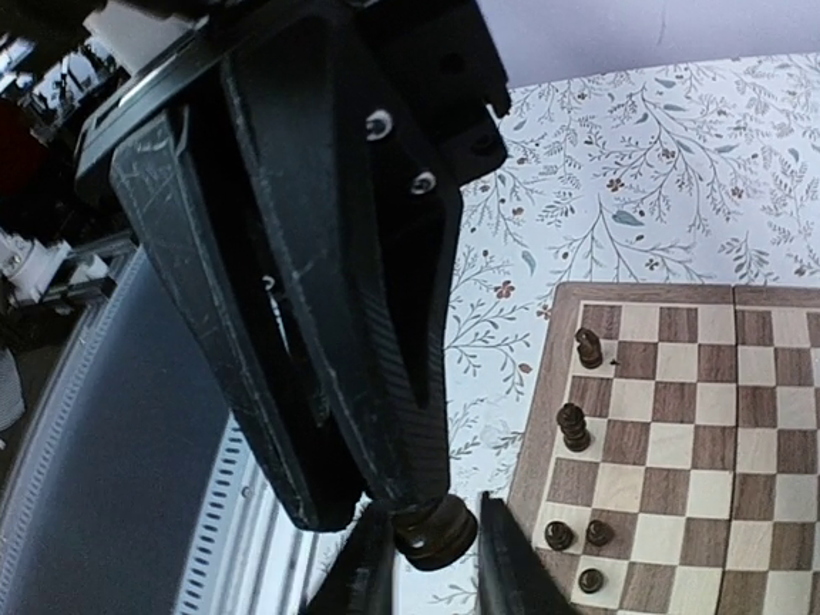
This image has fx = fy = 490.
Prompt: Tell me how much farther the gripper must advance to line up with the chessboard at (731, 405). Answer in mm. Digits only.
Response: 142

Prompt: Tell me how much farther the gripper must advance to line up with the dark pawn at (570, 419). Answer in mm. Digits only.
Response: 139

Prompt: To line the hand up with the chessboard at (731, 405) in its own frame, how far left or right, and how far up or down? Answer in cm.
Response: right: 19.8, down: 10.7

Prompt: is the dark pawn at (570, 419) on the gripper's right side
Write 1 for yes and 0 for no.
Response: 1

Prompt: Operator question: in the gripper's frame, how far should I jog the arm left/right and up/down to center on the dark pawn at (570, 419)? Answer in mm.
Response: right: 81, down: 103

